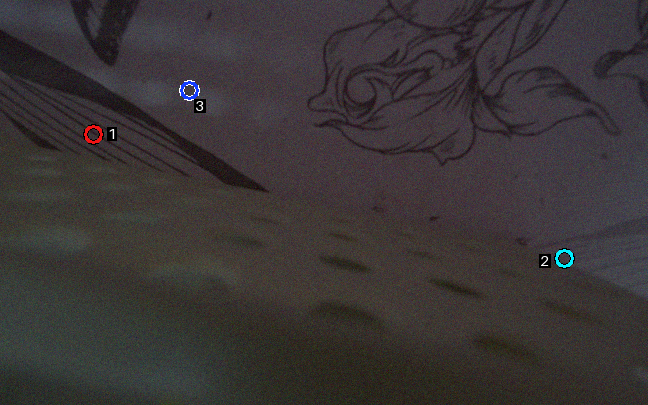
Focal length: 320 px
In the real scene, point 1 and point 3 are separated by 3.3 cm, point to point.
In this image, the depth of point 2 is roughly 9.7 cm.
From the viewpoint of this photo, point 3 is 9.4 cm away.
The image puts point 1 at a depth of 9.7 cm.
